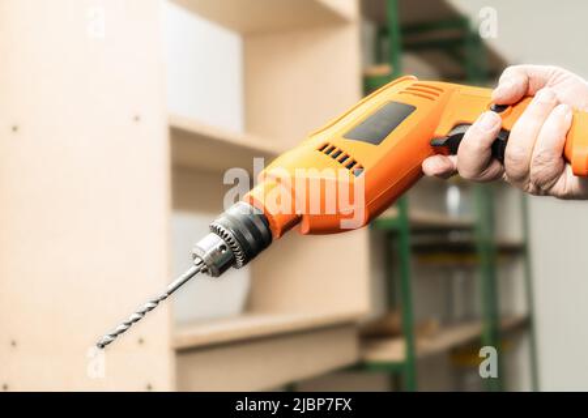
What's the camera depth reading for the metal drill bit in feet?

3.0

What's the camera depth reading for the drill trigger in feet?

3.5

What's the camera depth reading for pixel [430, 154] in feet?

3.6

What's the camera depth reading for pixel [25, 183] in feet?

4.4

